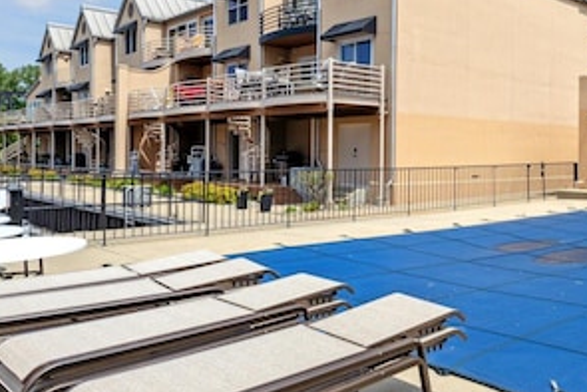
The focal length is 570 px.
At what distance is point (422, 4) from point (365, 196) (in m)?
6.46

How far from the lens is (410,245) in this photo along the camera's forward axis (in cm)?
926

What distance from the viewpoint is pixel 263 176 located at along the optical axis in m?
20.8

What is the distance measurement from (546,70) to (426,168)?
839 cm

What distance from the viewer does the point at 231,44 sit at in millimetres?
26340

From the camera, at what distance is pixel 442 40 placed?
18296 mm

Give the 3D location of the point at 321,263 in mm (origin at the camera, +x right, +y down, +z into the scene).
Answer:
(435, 926, 8151)

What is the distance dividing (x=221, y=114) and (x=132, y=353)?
20342mm

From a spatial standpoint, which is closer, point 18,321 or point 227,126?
point 18,321

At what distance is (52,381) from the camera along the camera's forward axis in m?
3.33

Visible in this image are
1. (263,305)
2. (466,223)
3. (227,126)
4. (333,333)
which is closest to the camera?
(333,333)

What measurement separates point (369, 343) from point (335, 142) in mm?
17858

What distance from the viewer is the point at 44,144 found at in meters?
47.4

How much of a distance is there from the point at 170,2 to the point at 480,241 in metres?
30.0

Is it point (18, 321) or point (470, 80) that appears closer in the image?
point (18, 321)

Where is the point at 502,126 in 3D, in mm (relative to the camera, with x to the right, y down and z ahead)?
(7691, -2564, 19920)

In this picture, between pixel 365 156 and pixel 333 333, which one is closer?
pixel 333 333

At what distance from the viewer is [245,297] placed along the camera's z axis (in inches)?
171

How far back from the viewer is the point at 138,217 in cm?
1720

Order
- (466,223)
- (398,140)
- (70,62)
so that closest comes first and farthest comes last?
(466,223), (398,140), (70,62)

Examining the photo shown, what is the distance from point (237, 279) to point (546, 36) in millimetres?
20273

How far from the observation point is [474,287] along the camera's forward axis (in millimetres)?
6283

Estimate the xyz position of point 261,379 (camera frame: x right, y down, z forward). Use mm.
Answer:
(-122, 854, 2865)
